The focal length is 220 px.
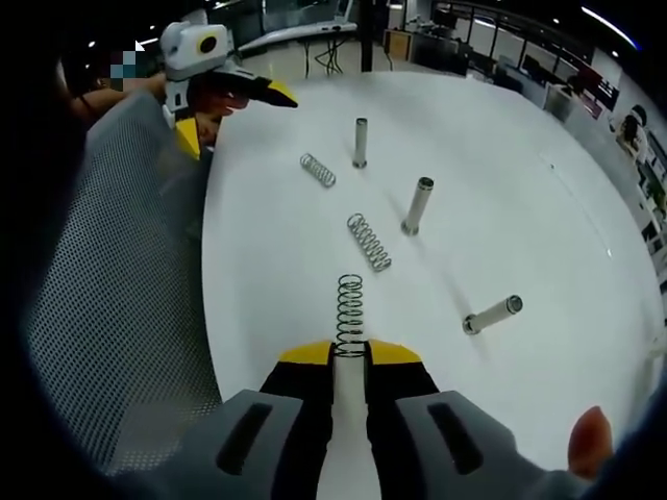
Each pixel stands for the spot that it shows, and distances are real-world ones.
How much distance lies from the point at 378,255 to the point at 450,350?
0.095 metres

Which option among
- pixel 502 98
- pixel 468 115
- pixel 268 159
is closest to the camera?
pixel 268 159

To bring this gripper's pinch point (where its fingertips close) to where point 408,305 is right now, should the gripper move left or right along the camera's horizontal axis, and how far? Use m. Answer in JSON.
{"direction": "right", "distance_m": 0.046}

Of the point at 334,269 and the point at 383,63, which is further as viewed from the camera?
the point at 383,63

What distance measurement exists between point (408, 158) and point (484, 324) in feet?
0.679

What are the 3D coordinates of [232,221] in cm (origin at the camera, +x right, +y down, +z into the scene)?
(-11.0, -2.7, 20.5)

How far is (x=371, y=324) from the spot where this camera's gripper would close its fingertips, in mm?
32

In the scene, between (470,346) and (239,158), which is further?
(239,158)

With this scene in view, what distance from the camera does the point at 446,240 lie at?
18.7 cm

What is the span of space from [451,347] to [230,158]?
33.4 centimetres

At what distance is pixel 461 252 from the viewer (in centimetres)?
18.0

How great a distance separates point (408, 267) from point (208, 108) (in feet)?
1.054

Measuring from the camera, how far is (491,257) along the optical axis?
0.176m

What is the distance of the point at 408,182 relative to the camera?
0.226 meters

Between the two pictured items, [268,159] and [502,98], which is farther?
[502,98]

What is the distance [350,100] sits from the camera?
0.352 meters

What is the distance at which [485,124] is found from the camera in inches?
13.03

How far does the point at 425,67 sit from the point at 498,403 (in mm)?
4770

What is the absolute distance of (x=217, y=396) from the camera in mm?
147

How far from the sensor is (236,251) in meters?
0.186

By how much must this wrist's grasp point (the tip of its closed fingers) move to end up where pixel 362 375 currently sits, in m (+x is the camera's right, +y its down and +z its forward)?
(0.010, 0.025, 0.007)

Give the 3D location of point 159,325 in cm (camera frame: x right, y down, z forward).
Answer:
(-16.8, 7.2, 14.4)

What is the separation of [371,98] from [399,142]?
176 mm

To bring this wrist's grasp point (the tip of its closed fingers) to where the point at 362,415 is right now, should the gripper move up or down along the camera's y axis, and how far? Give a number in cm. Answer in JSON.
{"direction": "down", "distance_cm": 5.0}

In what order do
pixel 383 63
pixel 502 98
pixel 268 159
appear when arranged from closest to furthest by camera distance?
pixel 268 159 < pixel 502 98 < pixel 383 63

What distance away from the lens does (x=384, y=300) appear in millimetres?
161

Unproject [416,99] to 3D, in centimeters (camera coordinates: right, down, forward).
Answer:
(15.7, -31.1, 36.9)
